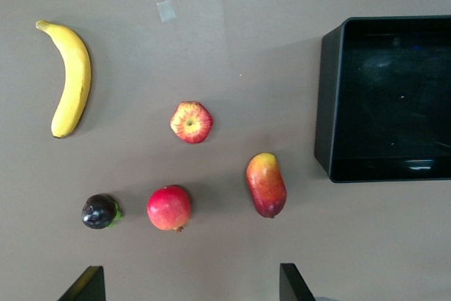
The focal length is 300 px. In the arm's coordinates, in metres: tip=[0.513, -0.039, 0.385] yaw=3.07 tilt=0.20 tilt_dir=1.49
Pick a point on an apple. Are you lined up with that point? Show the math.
Apple: pixel (192, 122)
Going straight down, the gripper lands at: (206, 138)
Offset right in the image ≈ -0.021 m
Offset up in the image ≈ 0.029 m
Image right, in the arm's axes = (cos(yaw), sin(yaw)) = (cos(3.07), sin(3.07)) = (-0.997, 0.072)
Image up, in the arm's axes = (-sin(yaw), cos(yaw)) = (-0.072, -0.997)
Move = offset right × image right + offset up × image up = -0.021 × (-0.997, 0.072) + 0.029 × (-0.072, -0.997) = (0.019, -0.030) m
Goal = tip + move = (0.513, -0.039) + (0.019, -0.030) = (0.532, -0.069) m
Length of the move = √(0.019² + (-0.030)²) = 0.036 m
Lined up (within 0.02 m)? 0.036 ≥ 0.02, so no
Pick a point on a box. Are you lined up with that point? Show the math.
Box: pixel (325, 95)
Going straight down, the gripper lands at: (206, 138)
Offset right in the image ≈ 0.197 m
Offset up in the image ≈ 0.064 m
Image right, in the arm's axes = (cos(yaw), sin(yaw)) = (cos(3.07), sin(3.07)) = (-0.997, 0.072)
Image up, in the arm's axes = (-sin(yaw), cos(yaw)) = (-0.072, -0.997)
Move = offset right × image right + offset up × image up = 0.197 × (-0.997, 0.072) + 0.064 × (-0.072, -0.997) = (-0.201, -0.050) m
Goal = tip + move = (0.513, -0.039) + (-0.201, -0.050) = (0.312, -0.089) m
Length of the move = √((-0.201)² + (-0.050)²) = 0.207 m
Lined up (within 0.02 m)? 0.207 ≥ 0.02, so no
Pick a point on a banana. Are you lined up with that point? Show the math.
Banana: pixel (71, 77)
Going straight down, the gripper lands at: (206, 138)
Offset right in the image ≈ -0.217 m
Offset up in the image ≈ 0.103 m
Image right, in the arm's axes = (cos(yaw), sin(yaw)) = (cos(3.07), sin(3.07)) = (-0.997, 0.072)
Image up, in the arm's axes = (-sin(yaw), cos(yaw)) = (-0.072, -0.997)
Move = offset right × image right + offset up × image up = -0.217 × (-0.997, 0.072) + 0.103 × (-0.072, -0.997) = (0.209, -0.118) m
Goal = tip + move = (0.513, -0.039) + (0.209, -0.118) = (0.722, -0.157) m
Length of the move = √(0.209² + (-0.118)²) = 0.240 m
Lined up (within 0.02 m)? 0.240 ≥ 0.02, so no
